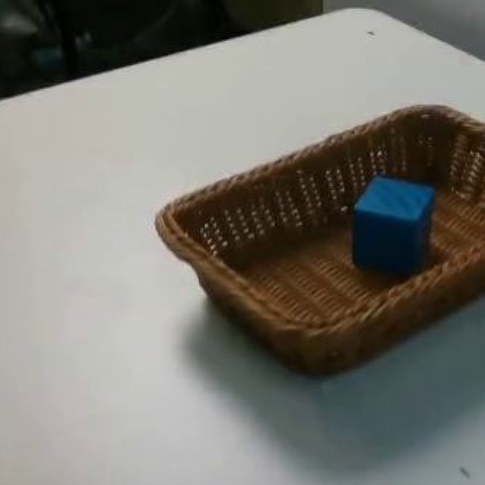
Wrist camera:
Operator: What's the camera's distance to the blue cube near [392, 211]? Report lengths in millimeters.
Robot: 645 millimeters
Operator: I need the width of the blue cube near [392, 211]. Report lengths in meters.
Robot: 0.058 meters
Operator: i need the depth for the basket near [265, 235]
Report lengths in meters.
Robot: 0.698 meters
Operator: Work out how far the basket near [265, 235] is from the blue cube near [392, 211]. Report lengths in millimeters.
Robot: 113 millimeters
